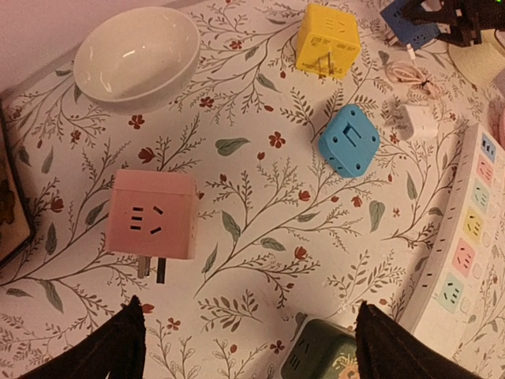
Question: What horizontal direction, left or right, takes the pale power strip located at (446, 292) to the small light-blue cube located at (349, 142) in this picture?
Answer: left

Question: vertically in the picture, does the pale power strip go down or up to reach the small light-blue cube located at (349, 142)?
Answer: up

